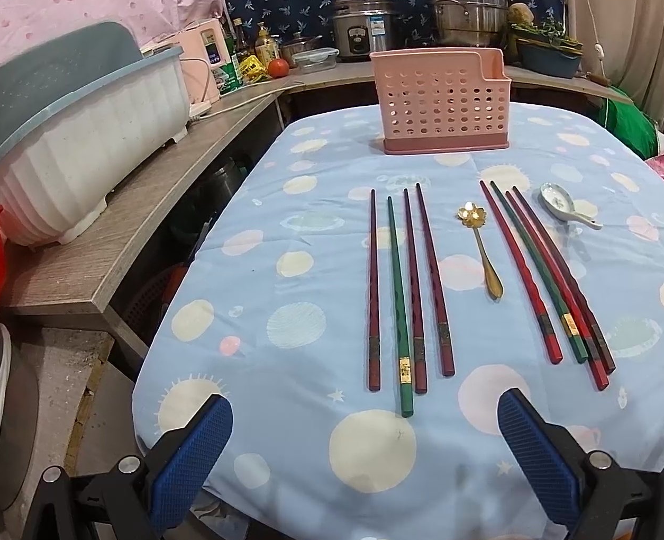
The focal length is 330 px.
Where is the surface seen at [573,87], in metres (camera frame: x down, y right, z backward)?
(-0.566, 0.685, -0.649)

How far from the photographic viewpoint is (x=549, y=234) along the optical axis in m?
0.262

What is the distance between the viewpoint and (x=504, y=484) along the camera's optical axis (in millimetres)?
133

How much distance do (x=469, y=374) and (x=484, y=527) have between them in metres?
0.099

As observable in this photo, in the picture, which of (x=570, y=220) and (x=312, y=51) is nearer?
(x=570, y=220)

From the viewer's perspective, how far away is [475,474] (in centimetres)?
14.2

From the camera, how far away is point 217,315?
0.907 feet

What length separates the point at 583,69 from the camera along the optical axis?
0.850 metres

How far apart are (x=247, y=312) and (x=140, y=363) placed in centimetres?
20.3

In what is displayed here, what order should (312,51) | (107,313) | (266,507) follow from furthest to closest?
(312,51)
(107,313)
(266,507)

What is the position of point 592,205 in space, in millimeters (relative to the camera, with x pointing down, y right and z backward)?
(-82, 293, -278)

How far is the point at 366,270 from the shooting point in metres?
0.277

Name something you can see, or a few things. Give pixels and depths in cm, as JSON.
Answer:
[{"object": "pink perforated plastic caddy", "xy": [443, 108], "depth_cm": 37.6}, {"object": "gold flower-bowled spoon", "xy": [483, 246], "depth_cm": 27.0}]

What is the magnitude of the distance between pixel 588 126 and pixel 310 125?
0.573 meters

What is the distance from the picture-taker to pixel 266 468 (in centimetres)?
17.2

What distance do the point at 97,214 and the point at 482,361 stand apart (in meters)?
0.489

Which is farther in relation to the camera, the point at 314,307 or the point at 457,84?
the point at 457,84

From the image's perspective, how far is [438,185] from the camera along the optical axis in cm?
35.3
